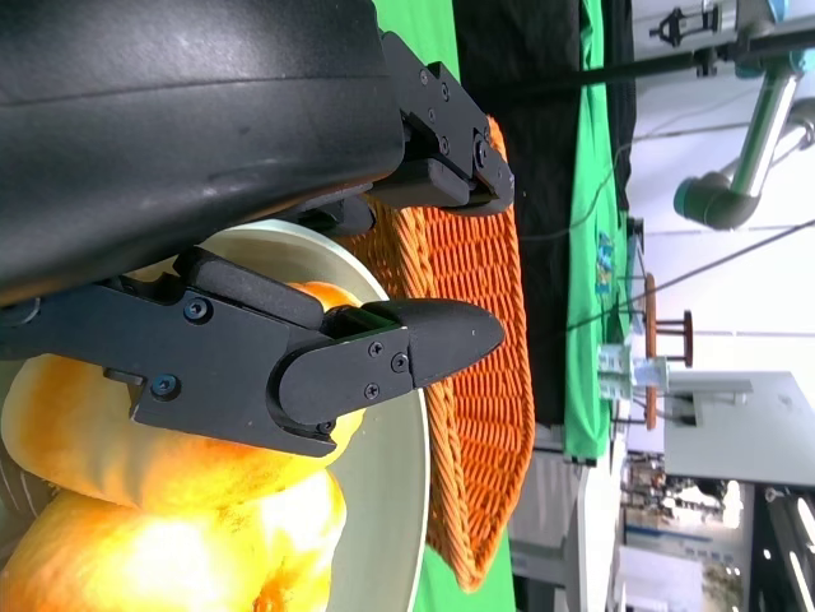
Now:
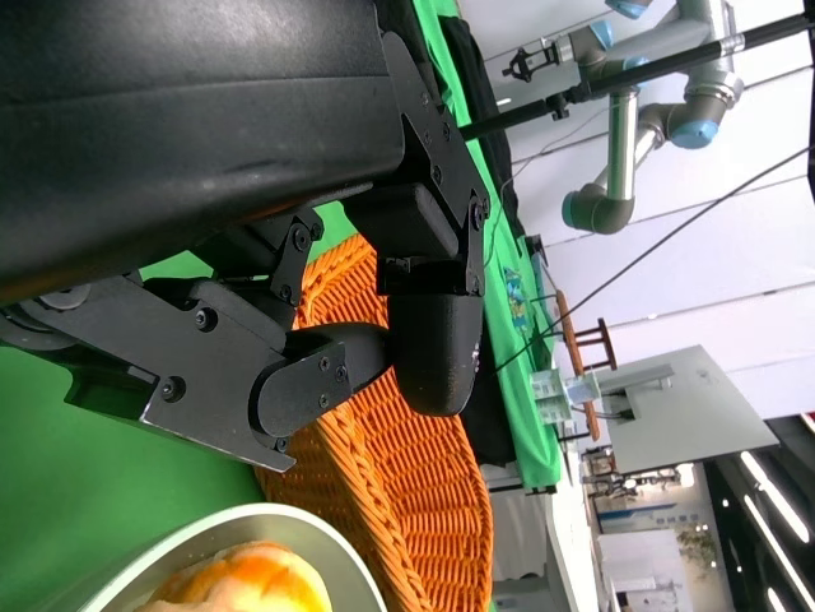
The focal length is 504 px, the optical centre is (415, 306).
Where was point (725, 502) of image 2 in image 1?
[766, 553]
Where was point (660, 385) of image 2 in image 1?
[733, 400]
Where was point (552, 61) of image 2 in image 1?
[708, 27]
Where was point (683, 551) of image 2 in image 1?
[706, 588]
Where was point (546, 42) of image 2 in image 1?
[708, 5]
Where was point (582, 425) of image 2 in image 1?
[639, 413]
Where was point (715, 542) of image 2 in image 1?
[743, 589]
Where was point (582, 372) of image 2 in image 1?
[654, 357]
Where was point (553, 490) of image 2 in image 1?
[592, 463]
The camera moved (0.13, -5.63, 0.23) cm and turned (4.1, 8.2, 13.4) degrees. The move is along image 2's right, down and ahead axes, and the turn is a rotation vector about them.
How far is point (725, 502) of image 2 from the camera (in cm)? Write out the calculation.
Match in image 1: (766, 553)
Lens distortion: small
Without the rotation = (766, 553) rotated by (-4.1, -8.2, -13.4) degrees = (724, 498)
Disparity in y = 498 − 502 = -4 px, too small to triangulate
Estimated depth ≈ 468.1 cm
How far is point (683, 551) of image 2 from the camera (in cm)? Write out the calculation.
Match in image 1: (706, 588)
Lens distortion: small
Without the rotation = (706, 588) rotated by (-4.1, -8.2, -13.4) degrees = (683, 547)
Disparity in y = 547 − 551 = -4 px, too small to triangulate
Estimated depth ≈ 490.3 cm
